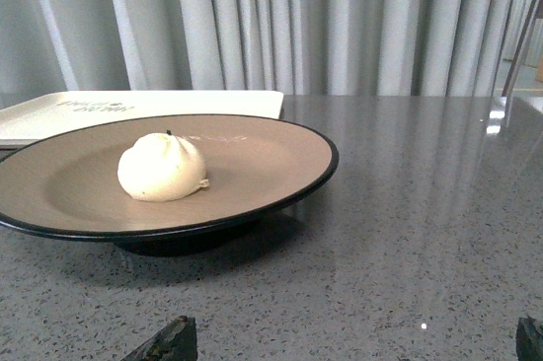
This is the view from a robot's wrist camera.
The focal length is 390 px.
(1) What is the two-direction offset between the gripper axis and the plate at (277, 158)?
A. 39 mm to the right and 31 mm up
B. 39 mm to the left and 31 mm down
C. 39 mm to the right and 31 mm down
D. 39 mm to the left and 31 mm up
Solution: B. 39 mm to the left and 31 mm down
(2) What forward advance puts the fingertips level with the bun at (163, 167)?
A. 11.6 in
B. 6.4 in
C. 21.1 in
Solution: B. 6.4 in
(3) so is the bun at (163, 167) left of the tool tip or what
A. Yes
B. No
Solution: A. Yes
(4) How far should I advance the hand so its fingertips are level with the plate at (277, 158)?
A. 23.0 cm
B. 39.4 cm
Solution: A. 23.0 cm
